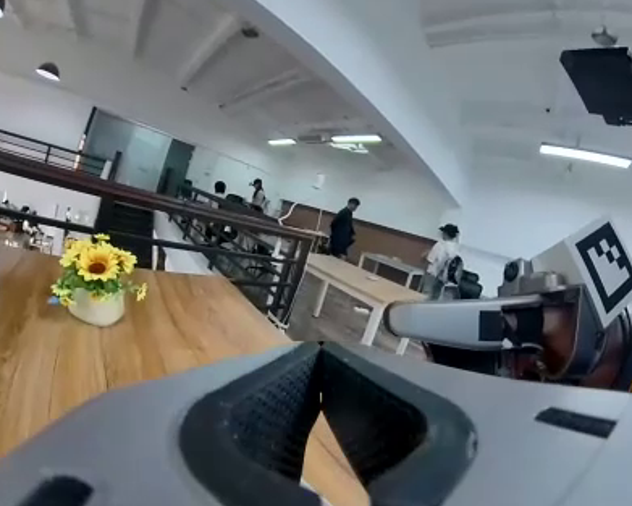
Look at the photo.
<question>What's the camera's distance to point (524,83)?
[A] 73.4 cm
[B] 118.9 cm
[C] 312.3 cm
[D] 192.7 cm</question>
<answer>[D]</answer>
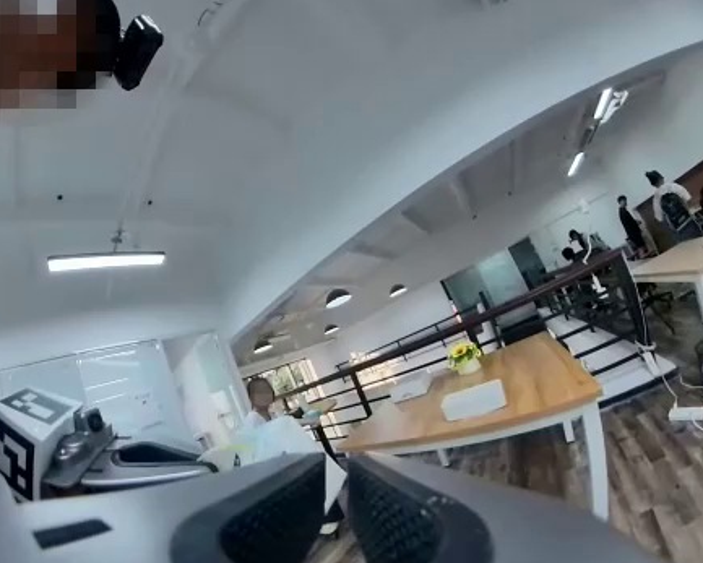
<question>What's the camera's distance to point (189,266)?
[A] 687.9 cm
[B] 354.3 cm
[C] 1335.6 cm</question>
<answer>[B]</answer>
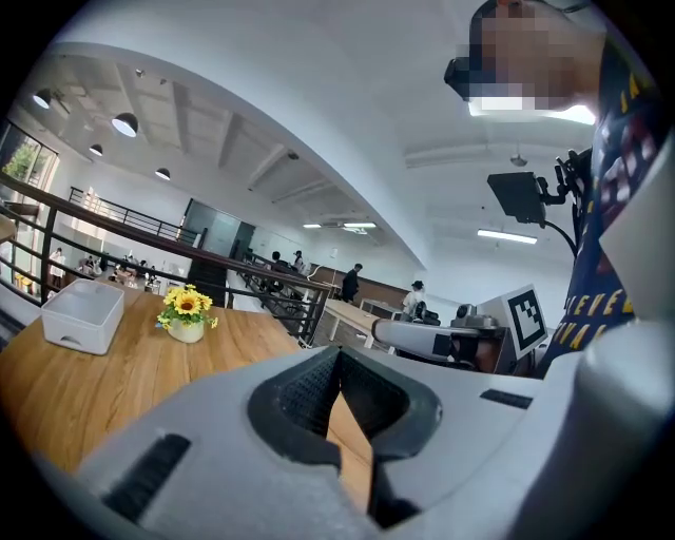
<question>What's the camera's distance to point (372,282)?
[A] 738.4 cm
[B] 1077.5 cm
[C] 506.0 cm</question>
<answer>[C]</answer>
